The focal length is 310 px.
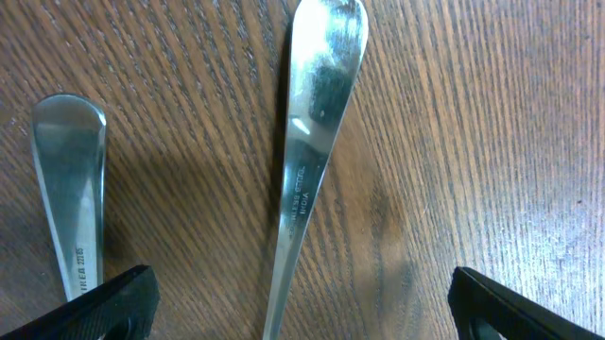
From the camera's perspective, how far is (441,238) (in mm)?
106

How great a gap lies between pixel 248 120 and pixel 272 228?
0.121 ft

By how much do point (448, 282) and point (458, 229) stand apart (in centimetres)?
2.4

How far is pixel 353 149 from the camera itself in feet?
0.301

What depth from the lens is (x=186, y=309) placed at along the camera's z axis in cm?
11.2

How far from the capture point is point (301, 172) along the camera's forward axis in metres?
0.091

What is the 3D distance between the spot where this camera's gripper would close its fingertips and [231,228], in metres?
0.028

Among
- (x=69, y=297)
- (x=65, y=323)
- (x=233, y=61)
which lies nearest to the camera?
(x=65, y=323)

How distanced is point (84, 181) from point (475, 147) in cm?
11.6

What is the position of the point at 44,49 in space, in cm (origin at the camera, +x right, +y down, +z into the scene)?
(-6.5, -3.0, 7.7)

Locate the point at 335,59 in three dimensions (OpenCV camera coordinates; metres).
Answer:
(0.009, -0.028, 0.080)

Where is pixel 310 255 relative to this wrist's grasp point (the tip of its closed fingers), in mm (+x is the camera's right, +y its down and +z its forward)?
(4, -5, 11)

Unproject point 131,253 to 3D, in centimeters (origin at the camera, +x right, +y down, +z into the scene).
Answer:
(-5.6, 2.8, 10.2)

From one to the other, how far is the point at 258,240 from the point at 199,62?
2.27 inches

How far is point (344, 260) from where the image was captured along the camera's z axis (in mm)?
108

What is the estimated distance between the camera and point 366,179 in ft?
0.315

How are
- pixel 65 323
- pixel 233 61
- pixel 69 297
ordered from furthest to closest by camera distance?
pixel 69 297, pixel 233 61, pixel 65 323

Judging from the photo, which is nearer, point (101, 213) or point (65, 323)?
point (65, 323)

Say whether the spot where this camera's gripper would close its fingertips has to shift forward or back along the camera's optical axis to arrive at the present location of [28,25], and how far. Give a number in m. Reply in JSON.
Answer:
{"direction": "back", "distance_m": 0.020}

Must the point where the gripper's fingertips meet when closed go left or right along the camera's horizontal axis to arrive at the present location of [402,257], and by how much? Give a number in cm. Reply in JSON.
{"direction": "right", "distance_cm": 3.6}

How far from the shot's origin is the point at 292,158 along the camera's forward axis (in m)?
0.090

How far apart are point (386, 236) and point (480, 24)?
0.225ft

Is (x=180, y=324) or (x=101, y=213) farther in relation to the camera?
(x=180, y=324)

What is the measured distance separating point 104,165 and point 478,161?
4.44 inches

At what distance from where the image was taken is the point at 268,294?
11.1 cm

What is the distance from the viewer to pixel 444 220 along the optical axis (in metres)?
0.103
